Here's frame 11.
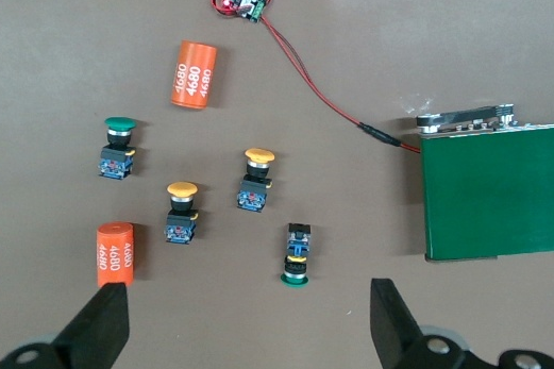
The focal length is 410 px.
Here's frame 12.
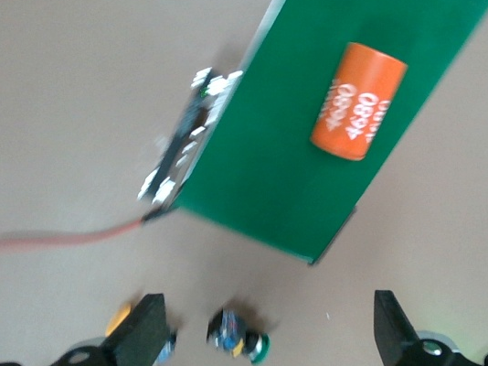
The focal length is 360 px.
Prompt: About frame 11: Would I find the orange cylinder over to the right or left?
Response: Left.

